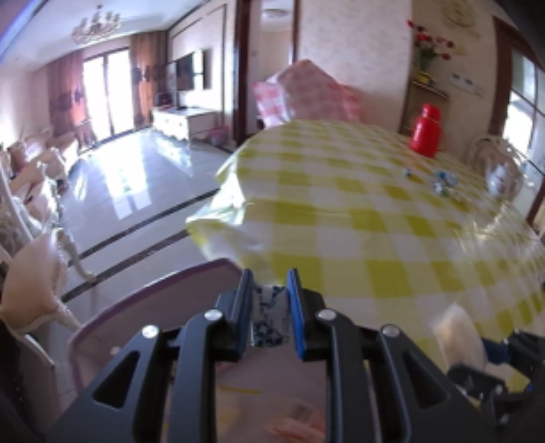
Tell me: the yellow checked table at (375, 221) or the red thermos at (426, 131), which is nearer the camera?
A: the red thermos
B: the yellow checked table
B
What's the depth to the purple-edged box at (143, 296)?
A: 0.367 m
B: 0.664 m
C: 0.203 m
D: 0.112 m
C
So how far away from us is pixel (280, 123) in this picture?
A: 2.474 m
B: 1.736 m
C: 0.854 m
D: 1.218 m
D
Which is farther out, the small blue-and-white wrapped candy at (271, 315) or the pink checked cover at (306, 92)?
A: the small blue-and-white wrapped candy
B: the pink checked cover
B
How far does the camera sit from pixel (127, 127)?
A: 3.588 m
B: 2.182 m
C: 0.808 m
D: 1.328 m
A
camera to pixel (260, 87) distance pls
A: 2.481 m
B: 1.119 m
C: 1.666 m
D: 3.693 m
B
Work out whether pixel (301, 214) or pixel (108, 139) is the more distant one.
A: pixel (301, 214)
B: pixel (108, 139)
B
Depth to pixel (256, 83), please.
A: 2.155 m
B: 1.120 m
B
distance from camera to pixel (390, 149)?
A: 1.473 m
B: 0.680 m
B
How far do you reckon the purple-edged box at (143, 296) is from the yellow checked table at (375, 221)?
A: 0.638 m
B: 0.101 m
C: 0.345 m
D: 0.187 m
C
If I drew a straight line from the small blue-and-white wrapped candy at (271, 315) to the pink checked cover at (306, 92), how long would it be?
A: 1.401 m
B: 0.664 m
A
